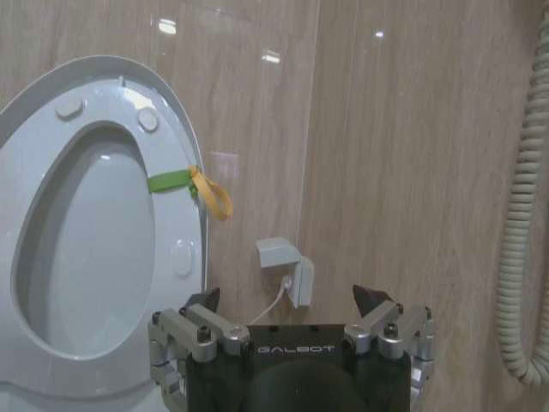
Is the distance from the camera to the point at (491, 128) smaller than the distance from the camera to the point at (140, 92)?
yes
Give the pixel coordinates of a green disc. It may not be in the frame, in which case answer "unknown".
unknown
Do you have the lid in sight?
yes
